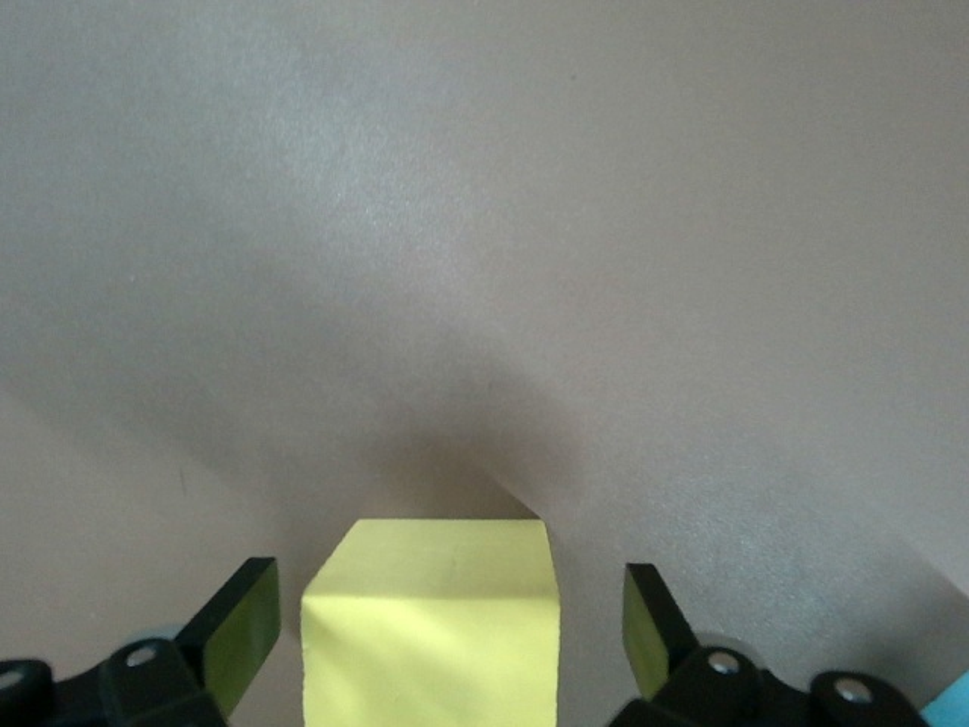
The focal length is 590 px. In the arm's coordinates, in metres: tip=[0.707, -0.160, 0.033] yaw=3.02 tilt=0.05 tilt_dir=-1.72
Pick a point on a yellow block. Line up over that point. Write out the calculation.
Yellow block: pixel (432, 614)
Where the gripper would land: (452, 591)
Error right in the picture ≈ -0.003 m
Error up in the picture ≈ 0.006 m, ignoring height (the point only appears below the landing spot because of the viewpoint)
Picture right, in the arm's axes = (cos(yaw), sin(yaw)) = (cos(3.02), sin(3.02)) = (-0.993, 0.121)
Picture up, in the arm's axes = (-sin(yaw), cos(yaw)) = (-0.121, -0.993)
Move = error right * picture right + error up * picture up = -0.003 * (-0.993, 0.121) + 0.006 * (-0.121, -0.993) = (0.002, -0.006) m
Goal = tip + move = (0.707, -0.160) + (0.002, -0.006) = (0.709, -0.166) m
Length of the move = sqrt(0.002^2 + (-0.006)^2) = 0.006 m
Lined up to begin with (within 0.02 m)? 0.006 < 0.02, so yes
